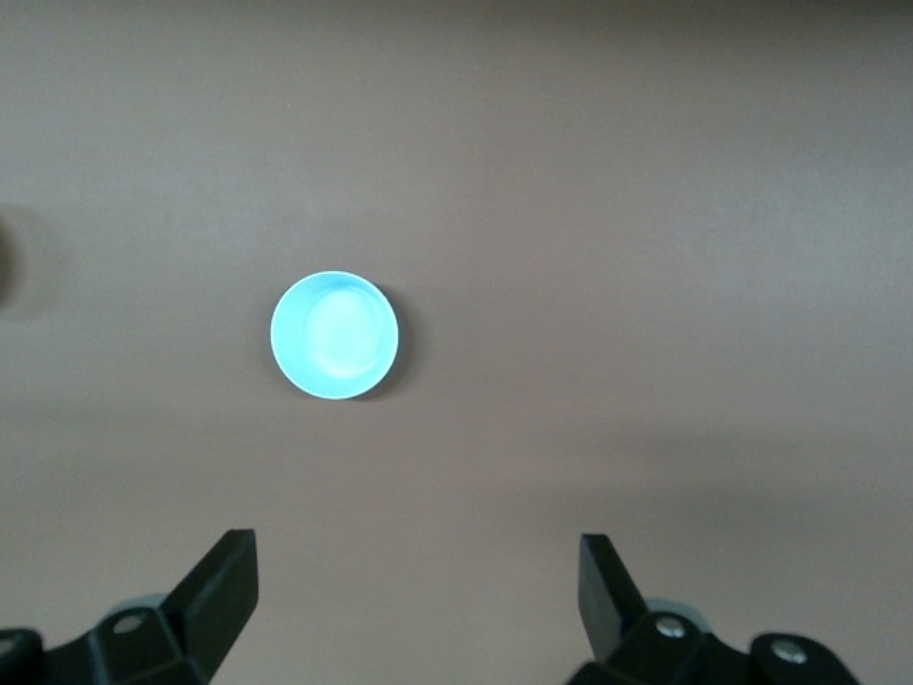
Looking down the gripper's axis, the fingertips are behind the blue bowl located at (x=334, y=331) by 40 cm.
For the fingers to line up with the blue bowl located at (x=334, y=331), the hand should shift 11 cm to the left.
